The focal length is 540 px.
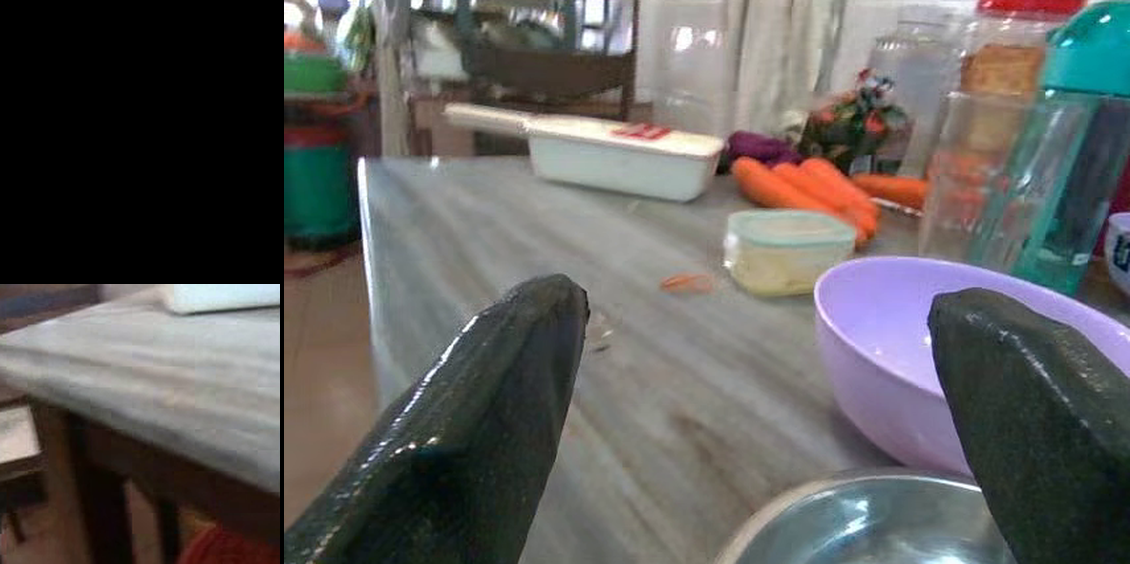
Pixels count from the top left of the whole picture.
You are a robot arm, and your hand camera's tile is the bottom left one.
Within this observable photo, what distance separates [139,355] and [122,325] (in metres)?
0.103

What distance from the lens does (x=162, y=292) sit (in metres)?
0.533

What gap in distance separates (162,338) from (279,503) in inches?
9.15

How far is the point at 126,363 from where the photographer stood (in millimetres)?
431

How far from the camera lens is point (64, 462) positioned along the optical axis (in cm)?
48.8

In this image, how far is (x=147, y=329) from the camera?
1.680 feet

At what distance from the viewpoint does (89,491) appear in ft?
1.684

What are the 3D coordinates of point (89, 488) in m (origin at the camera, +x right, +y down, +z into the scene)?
(-0.048, 0.063, 0.511)

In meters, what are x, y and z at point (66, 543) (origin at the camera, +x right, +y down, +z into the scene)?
(-0.081, 0.132, 0.578)

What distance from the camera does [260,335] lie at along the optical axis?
0.454 metres

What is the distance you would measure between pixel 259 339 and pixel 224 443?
18.1 centimetres

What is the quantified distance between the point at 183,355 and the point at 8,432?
2.193ft

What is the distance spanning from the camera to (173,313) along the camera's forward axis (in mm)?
555

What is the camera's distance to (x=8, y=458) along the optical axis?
3.075ft

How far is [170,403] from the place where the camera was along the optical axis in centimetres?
34.5

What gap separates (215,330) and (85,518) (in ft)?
0.715

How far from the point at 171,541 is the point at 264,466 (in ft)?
2.157

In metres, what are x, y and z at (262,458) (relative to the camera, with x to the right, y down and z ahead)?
(0.061, 0.018, 0.268)
